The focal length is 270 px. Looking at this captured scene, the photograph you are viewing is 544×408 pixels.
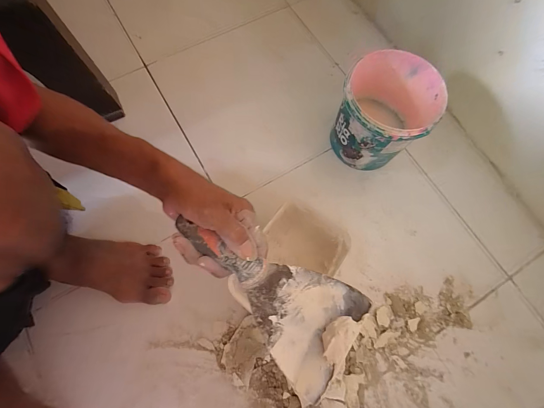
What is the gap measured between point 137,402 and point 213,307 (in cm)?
18.7

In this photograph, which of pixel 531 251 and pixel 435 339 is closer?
pixel 435 339

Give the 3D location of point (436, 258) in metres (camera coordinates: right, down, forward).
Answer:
(0.320, 0.106, 0.518)

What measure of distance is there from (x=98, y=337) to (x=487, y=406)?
676 mm

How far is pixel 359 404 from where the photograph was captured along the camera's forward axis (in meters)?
0.437

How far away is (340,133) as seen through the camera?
20.24 inches

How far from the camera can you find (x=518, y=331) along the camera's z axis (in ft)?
1.588

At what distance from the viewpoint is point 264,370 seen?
1.474ft

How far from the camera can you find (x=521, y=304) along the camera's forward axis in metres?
0.501

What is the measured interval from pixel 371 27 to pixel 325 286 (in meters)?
0.681

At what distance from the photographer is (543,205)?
52.4cm

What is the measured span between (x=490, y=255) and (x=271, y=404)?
0.502m

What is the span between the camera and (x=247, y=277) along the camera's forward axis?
0.241 meters

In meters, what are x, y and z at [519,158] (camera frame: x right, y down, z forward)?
(0.497, -0.091, 0.536)

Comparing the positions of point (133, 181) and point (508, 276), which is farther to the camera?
point (508, 276)

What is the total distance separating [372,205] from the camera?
544mm

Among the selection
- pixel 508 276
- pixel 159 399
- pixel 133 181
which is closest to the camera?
pixel 133 181

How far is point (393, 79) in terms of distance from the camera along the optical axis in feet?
1.635

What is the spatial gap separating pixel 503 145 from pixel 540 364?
1.365 ft

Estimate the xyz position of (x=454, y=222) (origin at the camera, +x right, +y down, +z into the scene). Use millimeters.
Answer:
(373, 39, 545)

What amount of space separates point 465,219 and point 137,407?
0.703 metres

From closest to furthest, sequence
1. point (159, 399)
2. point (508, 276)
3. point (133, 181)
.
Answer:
point (133, 181), point (159, 399), point (508, 276)

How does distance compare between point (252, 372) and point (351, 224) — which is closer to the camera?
point (252, 372)
